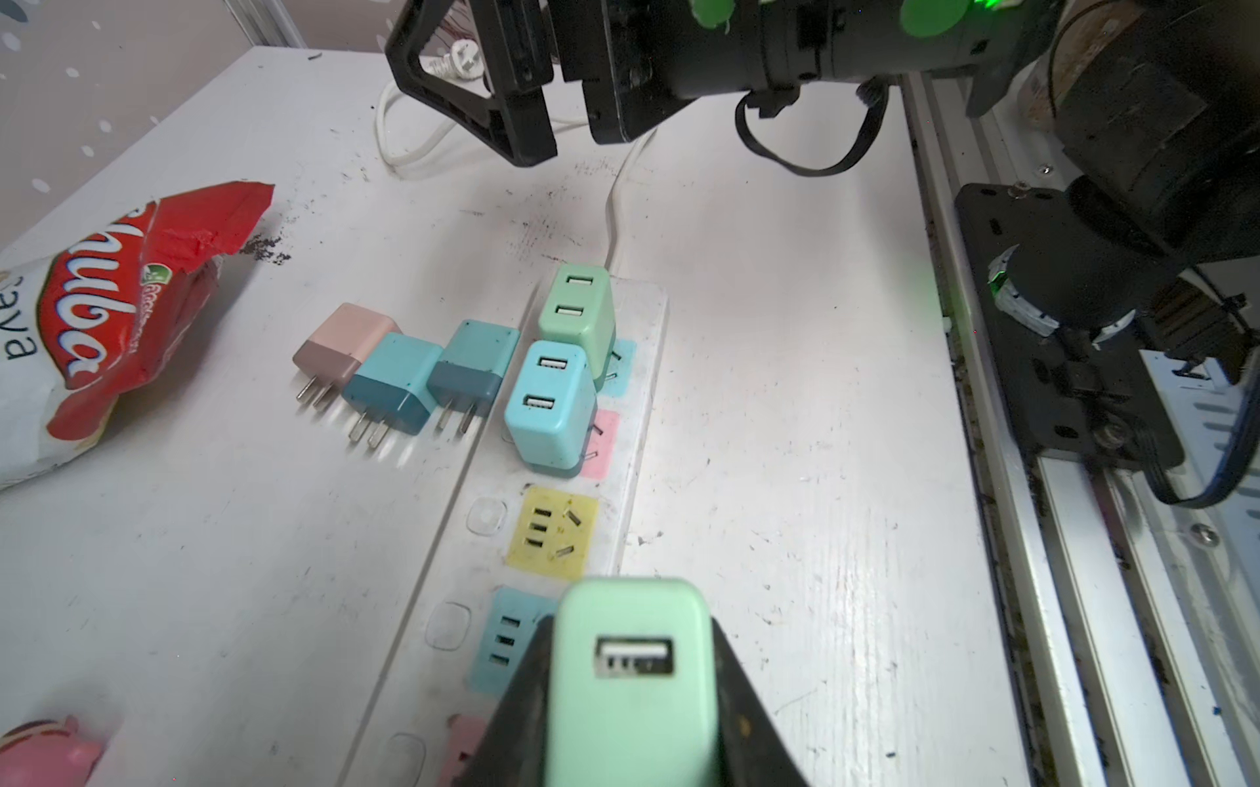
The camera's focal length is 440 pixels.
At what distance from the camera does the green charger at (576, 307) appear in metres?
0.197 m

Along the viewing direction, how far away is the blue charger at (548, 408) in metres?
0.174 m

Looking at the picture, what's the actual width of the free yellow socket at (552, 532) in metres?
0.033 m

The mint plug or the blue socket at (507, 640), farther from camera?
the blue socket

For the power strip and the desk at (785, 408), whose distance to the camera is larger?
the desk

